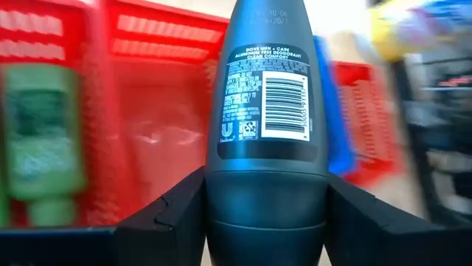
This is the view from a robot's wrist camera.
What are the components, in cm, of the vector that starts at the fingertips and ends at the green tube? Use camera axes x right, y up, z forward.

(-13.9, 1.6, 4.5)

Taking the point where the gripper's fingers meet when closed as the origin, give the x, y, z location of the grey deodorant bottle in cm along the camera axes, x right, y up, z forward.

(-0.1, 2.0, -3.1)

